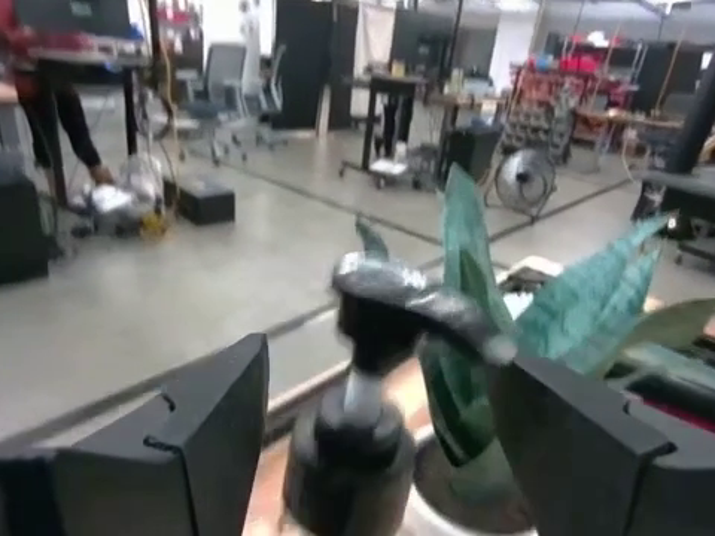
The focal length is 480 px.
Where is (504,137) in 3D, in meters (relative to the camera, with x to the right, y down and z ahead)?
(1.390, -1.240, 4.655)

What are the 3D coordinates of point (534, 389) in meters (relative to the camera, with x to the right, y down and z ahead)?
(0.030, 0.021, 0.084)

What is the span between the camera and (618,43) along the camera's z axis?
176.76 inches

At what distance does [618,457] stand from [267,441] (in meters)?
0.372

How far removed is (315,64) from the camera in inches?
191.42

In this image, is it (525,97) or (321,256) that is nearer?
(321,256)

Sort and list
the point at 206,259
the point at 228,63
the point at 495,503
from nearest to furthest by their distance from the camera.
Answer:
1. the point at 495,503
2. the point at 206,259
3. the point at 228,63

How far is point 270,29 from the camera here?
455.4cm

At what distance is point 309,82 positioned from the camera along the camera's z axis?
4.897 metres

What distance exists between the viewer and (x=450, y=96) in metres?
4.319

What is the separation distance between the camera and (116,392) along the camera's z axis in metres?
1.754

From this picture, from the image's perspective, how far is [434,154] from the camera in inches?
188.59

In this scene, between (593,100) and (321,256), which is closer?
(321,256)

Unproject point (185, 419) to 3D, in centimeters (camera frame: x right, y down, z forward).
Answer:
(-2.4, 2.1, 6.5)

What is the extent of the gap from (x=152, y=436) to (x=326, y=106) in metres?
5.273

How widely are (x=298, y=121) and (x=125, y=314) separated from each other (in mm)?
3329

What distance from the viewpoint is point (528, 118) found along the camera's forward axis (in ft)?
15.036

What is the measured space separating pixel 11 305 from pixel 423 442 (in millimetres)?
2551

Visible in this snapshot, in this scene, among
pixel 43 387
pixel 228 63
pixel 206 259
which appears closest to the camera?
pixel 43 387

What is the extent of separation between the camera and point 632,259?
28.6 cm

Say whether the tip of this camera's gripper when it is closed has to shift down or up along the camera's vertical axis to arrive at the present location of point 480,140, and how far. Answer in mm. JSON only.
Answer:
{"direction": "up", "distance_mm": 1170}

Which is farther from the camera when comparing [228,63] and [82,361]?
[228,63]

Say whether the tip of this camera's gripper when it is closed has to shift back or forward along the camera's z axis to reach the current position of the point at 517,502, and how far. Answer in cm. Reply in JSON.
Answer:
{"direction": "forward", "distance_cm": 17.0}

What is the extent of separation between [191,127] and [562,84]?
3.405 meters

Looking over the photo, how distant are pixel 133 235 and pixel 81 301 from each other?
89.0 cm

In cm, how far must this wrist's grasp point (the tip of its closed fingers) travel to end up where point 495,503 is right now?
21.6

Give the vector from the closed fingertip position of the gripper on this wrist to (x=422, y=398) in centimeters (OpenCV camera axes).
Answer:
(5.7, 10.7, 36.1)
